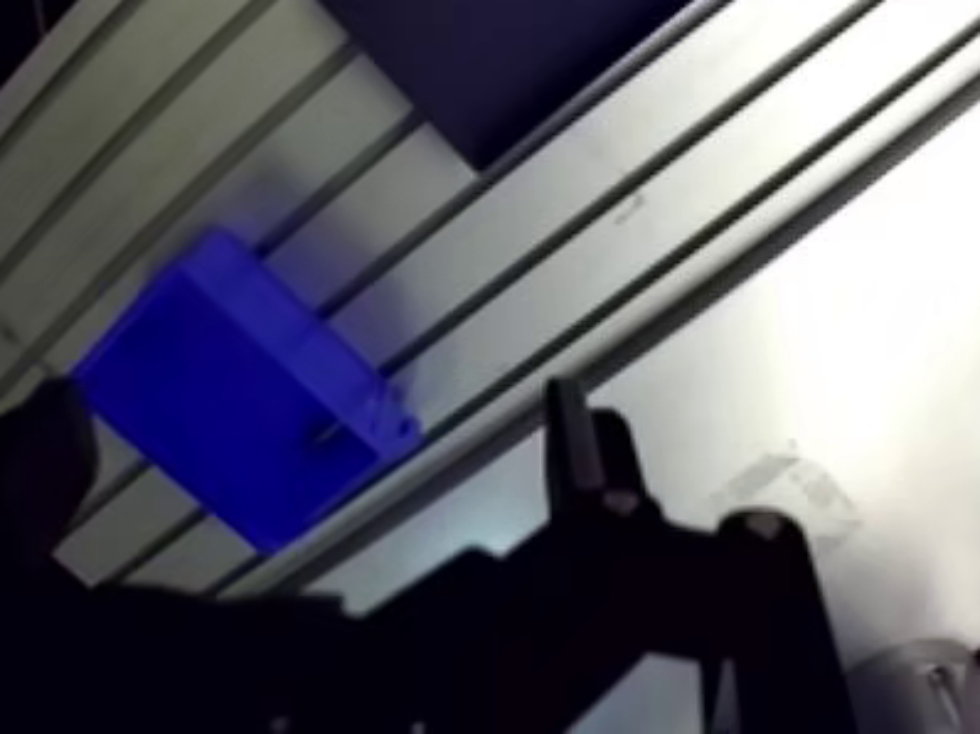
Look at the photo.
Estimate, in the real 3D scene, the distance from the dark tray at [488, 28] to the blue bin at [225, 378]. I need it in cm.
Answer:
25.5 centimetres.
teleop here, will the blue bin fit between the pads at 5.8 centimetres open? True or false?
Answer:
False.
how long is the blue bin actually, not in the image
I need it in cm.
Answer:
16.7 centimetres.
